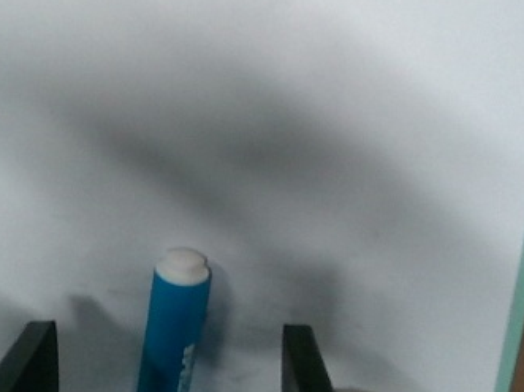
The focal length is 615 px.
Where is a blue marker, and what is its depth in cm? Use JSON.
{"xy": [168, 383], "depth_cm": 17.6}
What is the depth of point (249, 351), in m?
0.184
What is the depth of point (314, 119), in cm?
17.1
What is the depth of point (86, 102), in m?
0.173
